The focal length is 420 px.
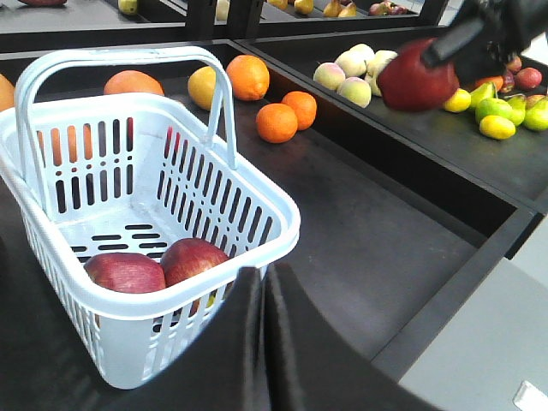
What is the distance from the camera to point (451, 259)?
0.610m

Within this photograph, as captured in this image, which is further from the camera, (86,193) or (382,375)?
(86,193)

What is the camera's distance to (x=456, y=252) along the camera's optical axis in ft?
2.059

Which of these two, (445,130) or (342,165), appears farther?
(445,130)

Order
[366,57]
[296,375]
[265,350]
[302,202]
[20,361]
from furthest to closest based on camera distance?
[366,57] → [302,202] → [20,361] → [265,350] → [296,375]

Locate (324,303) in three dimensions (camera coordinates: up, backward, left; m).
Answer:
(-0.137, -0.491, -0.065)

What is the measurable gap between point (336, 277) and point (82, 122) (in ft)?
1.128

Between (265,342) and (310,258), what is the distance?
447mm

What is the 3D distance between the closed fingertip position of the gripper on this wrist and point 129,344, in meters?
0.235

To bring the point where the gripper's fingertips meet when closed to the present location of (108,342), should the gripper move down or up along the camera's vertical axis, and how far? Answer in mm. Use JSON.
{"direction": "down", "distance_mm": 86}

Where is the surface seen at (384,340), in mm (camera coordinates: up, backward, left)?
(-171, -470, -128)

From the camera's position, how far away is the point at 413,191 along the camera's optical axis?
738 millimetres

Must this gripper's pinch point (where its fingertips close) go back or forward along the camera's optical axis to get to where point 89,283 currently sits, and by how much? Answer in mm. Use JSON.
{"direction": "forward", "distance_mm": 145}

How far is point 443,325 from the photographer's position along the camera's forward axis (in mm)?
418

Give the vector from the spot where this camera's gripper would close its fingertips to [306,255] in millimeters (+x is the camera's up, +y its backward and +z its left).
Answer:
(-61, -430, -51)

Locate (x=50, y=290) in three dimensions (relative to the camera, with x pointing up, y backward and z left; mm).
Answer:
(-105, -425, 217)

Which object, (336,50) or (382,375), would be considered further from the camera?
(336,50)

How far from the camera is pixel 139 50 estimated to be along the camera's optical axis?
33.0cm

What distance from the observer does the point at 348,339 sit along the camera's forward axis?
0.458 m

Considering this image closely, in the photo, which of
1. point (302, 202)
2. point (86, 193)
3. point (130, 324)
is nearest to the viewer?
point (130, 324)

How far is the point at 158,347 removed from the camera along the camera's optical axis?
1.100 feet

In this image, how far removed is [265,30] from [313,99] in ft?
1.459

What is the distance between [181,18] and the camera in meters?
1.058

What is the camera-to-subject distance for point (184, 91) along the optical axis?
86.5 centimetres

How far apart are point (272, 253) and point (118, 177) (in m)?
0.284

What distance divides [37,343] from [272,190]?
0.251 metres

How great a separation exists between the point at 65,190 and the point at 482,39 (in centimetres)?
47.2
